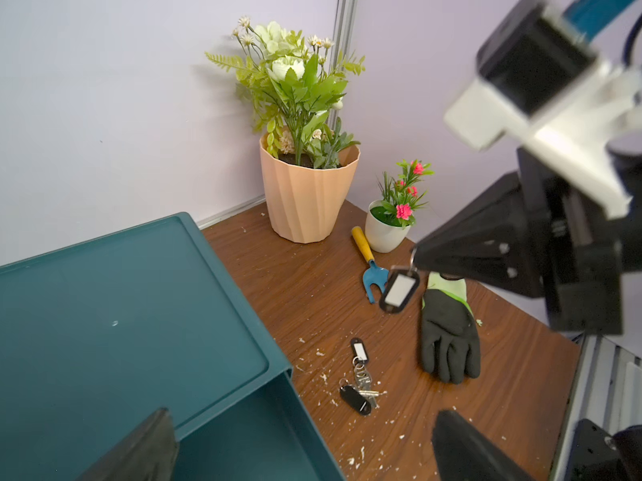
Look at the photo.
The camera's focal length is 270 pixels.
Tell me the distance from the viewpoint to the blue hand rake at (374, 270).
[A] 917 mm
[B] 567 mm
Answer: [B]
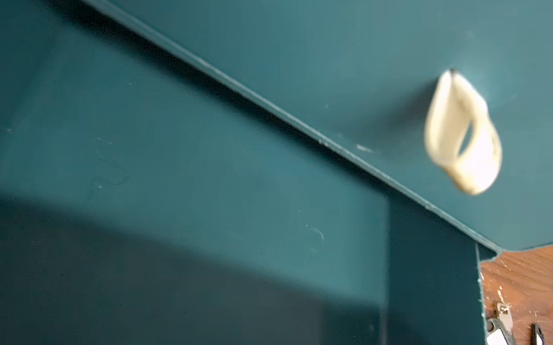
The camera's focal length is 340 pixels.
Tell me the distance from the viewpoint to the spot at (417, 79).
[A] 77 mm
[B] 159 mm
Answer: [A]
